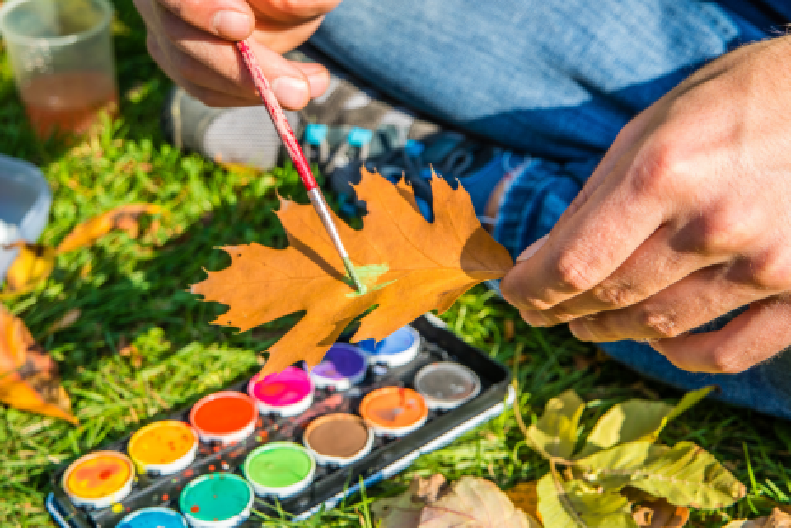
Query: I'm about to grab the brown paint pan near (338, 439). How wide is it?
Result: 2.9 cm
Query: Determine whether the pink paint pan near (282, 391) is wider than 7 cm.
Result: no
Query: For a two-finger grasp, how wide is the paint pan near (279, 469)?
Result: 2.9 cm
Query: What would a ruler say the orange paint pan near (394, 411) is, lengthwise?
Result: 3.0 cm
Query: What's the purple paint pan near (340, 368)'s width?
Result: 2.6 cm
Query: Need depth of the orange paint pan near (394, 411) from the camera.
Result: 46.9 cm
